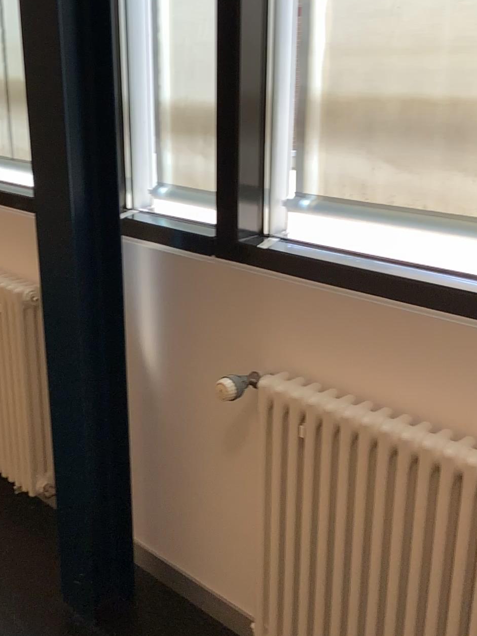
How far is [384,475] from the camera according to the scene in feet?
5.53

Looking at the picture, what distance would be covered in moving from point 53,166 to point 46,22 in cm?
33

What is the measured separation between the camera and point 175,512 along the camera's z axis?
8.09ft

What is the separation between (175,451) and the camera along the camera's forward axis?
2.40 m

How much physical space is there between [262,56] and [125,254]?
605 mm

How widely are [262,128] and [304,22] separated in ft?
0.83

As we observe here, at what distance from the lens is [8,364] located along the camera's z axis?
280 cm

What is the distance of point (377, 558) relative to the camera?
5.75ft

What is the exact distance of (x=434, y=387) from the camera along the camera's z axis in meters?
1.67

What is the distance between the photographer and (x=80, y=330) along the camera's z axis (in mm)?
2117

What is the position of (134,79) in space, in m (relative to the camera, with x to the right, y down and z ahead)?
(-0.25, -0.57, 1.94)

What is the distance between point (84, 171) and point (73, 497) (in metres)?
1.00

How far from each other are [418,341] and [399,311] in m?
0.07

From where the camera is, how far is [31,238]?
2.73 metres

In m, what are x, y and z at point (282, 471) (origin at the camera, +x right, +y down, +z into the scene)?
(0.10, 0.37, 1.95)

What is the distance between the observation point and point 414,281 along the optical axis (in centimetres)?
172

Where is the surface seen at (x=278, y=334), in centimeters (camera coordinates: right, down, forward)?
(10, 4, 198)

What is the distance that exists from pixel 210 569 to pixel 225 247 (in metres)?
0.98
